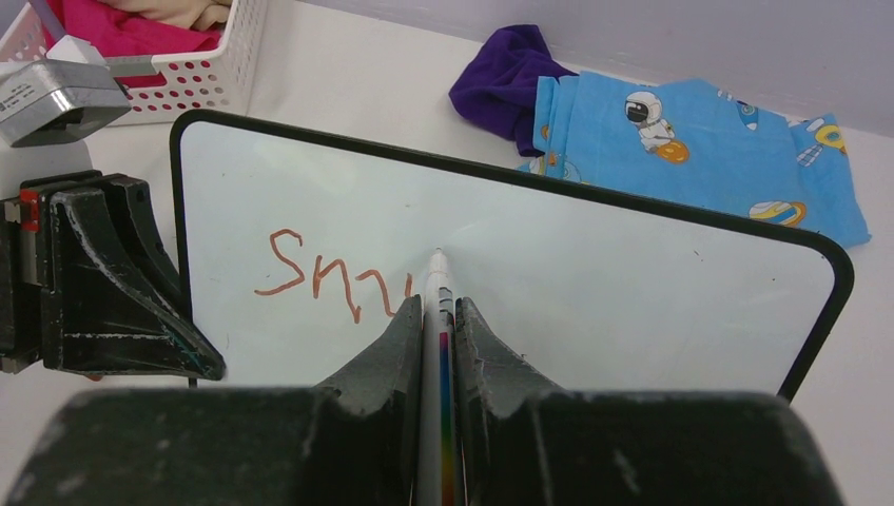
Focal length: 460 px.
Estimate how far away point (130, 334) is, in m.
0.251
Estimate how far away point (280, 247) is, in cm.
22.1
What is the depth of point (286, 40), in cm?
56.7
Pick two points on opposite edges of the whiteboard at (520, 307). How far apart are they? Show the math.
True size ≈ 28.5 cm
Endpoints: (178, 240), (809, 364)
Apparent size = √((809 - 178)² + (364 - 240)²) = 643 px
